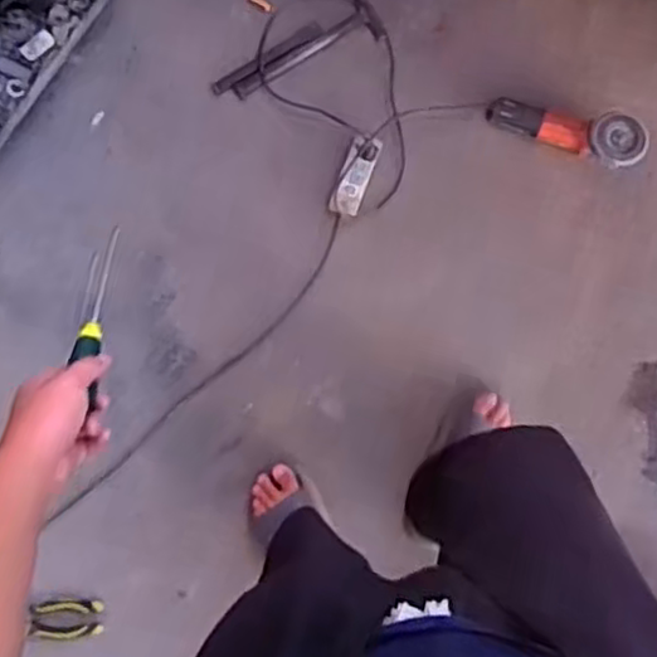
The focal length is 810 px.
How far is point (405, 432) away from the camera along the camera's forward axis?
138.8cm

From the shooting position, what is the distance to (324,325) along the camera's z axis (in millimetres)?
1468

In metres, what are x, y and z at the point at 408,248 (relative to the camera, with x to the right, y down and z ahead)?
(0.144, -0.149, 1.442)

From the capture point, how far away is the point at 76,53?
145.8 centimetres

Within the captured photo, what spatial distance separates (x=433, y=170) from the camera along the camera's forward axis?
4.815 ft

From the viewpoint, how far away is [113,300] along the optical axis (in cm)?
145.9

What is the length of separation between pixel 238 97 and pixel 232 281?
343 mm

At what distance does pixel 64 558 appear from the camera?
1.437 meters

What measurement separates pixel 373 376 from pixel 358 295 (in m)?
0.145

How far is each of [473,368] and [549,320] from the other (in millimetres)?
161

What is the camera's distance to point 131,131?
58.39 inches

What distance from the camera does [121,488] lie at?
145.4 cm

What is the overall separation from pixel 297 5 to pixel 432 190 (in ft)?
1.453

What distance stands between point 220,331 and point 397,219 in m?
0.372

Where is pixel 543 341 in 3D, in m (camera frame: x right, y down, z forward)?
(0.387, 0.015, 1.476)

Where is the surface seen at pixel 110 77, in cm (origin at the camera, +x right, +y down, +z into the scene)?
(-41.0, -47.5, 148.4)

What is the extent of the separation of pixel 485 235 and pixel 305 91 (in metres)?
0.429

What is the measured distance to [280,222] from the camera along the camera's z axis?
58.16 inches
